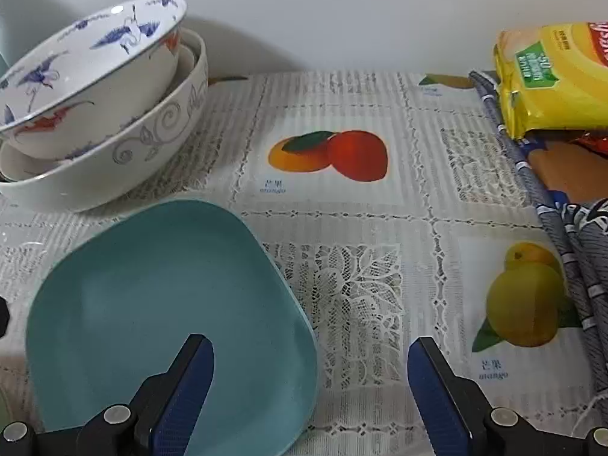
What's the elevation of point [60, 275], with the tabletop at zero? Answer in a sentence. Point [60, 275] is 3.4 cm above the tabletop.
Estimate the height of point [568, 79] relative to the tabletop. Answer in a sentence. Measured up from the tabletop, point [568, 79] is at 7.0 cm.
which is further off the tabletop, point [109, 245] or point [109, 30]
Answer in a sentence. Of point [109, 245] and point [109, 30], point [109, 30] is higher.
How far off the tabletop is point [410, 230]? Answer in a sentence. Point [410, 230] is 0.0 cm above the tabletop.
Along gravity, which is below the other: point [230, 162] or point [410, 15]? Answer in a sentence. Of point [230, 162] and point [410, 15], point [230, 162] is lower.
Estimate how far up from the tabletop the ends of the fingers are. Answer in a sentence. The fingertips are 5.0 cm off the tabletop.
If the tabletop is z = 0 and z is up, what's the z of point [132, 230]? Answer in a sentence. Relative to the tabletop, the height of point [132, 230] is 3.3 cm.
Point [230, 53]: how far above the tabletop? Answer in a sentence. Measured up from the tabletop, point [230, 53] is at 1.9 cm.
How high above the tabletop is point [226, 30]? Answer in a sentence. Measured up from the tabletop, point [226, 30] is at 4.3 cm.
